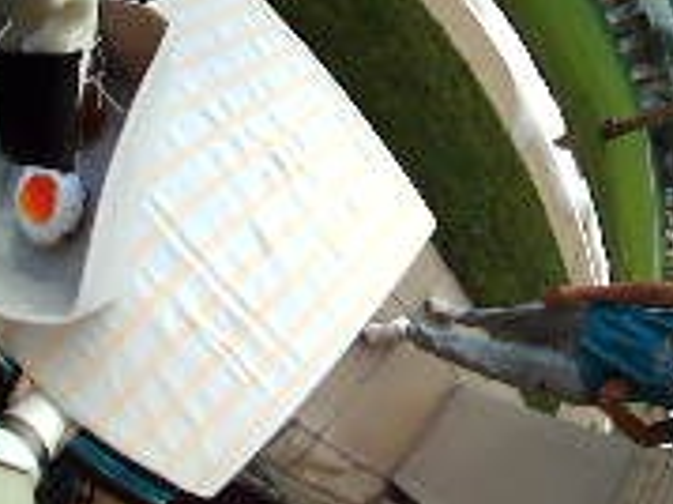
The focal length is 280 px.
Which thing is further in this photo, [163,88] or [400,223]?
[400,223]

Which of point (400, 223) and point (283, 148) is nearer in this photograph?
point (283, 148)

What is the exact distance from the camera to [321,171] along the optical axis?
487mm

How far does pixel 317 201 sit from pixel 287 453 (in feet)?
4.215

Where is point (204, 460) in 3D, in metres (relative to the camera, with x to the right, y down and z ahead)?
(-0.215, 0.350, 0.377)

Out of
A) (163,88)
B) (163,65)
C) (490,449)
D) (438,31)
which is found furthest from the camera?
(438,31)

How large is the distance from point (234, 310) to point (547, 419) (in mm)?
1656

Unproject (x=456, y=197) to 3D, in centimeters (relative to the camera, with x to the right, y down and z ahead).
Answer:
(79.5, -34.9, 175.2)

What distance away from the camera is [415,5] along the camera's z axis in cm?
171.1

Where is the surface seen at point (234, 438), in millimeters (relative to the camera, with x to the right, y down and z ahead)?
(-165, 311, 404)

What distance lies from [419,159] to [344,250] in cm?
132.5

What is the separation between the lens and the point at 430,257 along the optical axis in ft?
5.297

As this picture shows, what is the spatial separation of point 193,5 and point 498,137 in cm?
240.5

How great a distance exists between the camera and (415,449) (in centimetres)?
153.4

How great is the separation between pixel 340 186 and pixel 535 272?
2532mm

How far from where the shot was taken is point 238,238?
16.50 inches

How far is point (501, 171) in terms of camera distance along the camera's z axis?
2.045m

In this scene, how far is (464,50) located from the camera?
1948mm

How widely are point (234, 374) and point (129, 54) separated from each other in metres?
0.493

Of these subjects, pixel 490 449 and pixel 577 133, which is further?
pixel 577 133

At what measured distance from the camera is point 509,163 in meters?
2.112

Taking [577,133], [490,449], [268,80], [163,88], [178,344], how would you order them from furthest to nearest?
[577,133]
[490,449]
[268,80]
[178,344]
[163,88]

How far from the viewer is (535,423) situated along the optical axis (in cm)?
116.2
